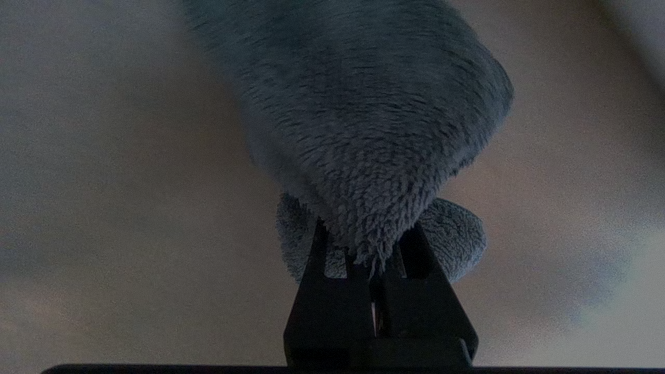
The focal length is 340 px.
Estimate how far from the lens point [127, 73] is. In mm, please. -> 177 millimeters
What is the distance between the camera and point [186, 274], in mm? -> 214 millimeters
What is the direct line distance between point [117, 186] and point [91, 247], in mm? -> 42 millimeters
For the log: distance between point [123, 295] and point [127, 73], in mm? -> 134 millimeters
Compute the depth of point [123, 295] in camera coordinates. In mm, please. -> 211 millimeters
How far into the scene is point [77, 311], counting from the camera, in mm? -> 207 millimeters
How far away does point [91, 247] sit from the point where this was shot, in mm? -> 201 millimeters
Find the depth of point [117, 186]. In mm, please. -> 194 millimeters
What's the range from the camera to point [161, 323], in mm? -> 220 millimeters
